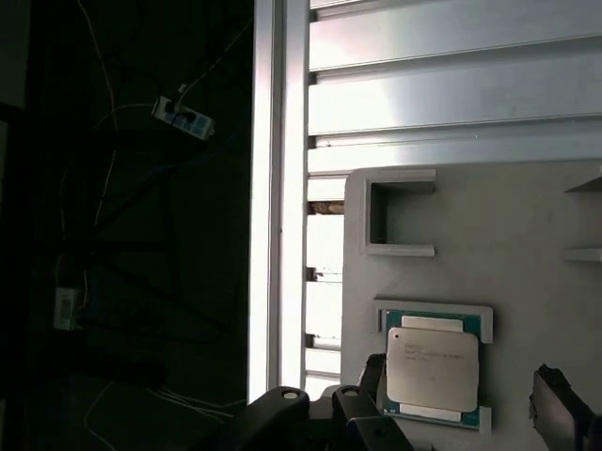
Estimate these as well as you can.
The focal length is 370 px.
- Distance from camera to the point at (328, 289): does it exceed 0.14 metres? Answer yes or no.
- yes
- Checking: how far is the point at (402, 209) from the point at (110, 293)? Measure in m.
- about 1.297 metres
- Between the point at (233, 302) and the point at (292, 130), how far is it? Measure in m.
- about 0.921 metres
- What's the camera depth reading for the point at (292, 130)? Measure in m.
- about 0.208 metres
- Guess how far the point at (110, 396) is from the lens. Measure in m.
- about 1.241 metres
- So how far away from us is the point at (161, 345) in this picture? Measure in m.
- about 1.163 metres
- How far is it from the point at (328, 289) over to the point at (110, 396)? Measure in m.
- about 1.336 metres
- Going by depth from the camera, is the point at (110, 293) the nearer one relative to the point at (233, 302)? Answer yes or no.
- no
